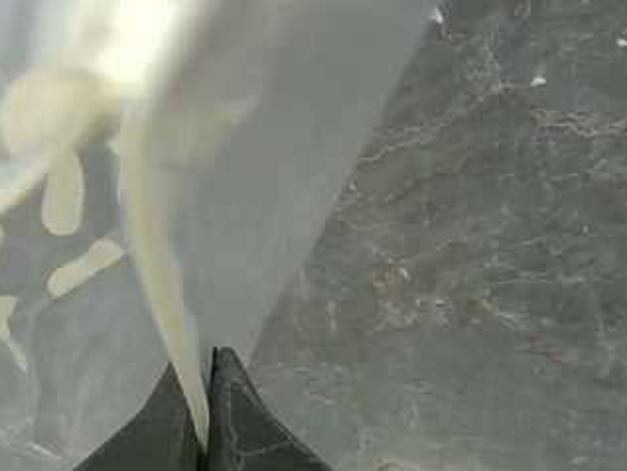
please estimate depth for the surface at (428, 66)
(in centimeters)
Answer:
28.4 cm
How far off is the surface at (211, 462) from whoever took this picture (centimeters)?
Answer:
9.1 cm
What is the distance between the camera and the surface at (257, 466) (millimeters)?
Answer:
87 mm
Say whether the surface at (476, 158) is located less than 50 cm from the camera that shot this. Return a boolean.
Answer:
true
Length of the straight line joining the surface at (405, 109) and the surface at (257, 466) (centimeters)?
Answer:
21.6 cm
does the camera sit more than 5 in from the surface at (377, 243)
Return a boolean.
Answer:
true
